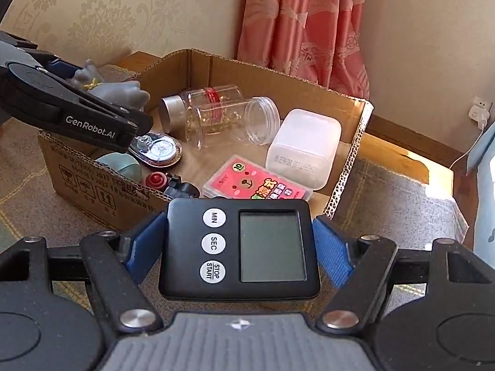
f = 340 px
Query: which is deeper the cardboard box or the black digital timer at (234, 251)
Result: the cardboard box
Query: Measure longest side of the black digital timer at (234, 251).
Result: 5.6 centimeters
Query: What distance is there between the cardboard box at (117, 201) and the black digital timer at (234, 251)?
Result: 16.8 centimeters
